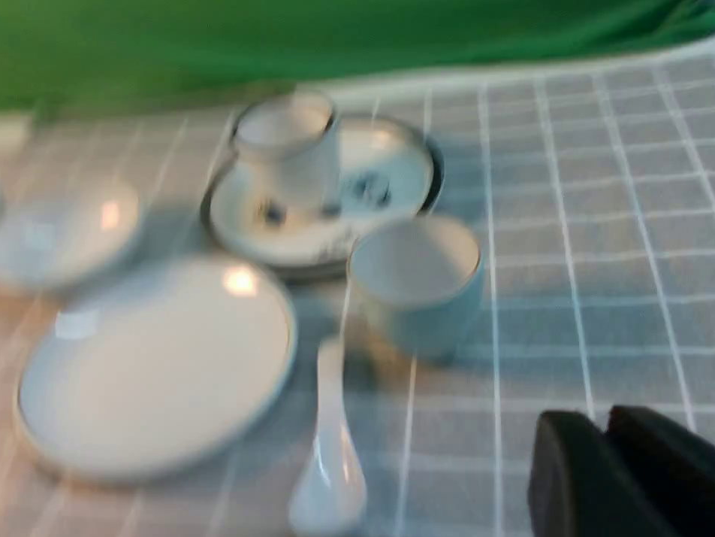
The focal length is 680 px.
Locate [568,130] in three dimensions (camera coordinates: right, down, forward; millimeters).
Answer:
(170, -111, 557)

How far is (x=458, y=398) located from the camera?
0.390m

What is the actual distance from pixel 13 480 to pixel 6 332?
143 millimetres

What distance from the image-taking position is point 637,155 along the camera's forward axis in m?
0.516

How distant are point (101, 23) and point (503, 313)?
498 millimetres

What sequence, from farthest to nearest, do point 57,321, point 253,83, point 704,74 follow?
point 253,83 → point 704,74 → point 57,321

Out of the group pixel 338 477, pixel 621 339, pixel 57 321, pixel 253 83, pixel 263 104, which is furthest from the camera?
pixel 253 83

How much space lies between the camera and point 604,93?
1.920ft

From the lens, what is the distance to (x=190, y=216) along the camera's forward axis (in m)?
0.577

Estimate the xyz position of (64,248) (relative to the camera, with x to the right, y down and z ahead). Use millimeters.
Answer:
(-238, -16, 551)

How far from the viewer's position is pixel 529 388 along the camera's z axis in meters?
0.386

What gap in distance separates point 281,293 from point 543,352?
0.563 feet

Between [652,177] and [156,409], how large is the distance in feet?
1.229

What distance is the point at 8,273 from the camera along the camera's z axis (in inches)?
20.09

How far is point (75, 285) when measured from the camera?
51.2 cm

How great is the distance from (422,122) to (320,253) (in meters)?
0.185

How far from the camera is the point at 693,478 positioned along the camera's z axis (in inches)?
3.47

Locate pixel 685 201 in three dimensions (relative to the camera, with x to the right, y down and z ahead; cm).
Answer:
(22.3, -4.6, 47.0)

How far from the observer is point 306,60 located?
2.214ft

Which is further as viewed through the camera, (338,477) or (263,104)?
(263,104)

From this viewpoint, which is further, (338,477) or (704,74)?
(704,74)

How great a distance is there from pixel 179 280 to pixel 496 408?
24.0cm

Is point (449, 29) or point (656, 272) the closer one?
point (656, 272)
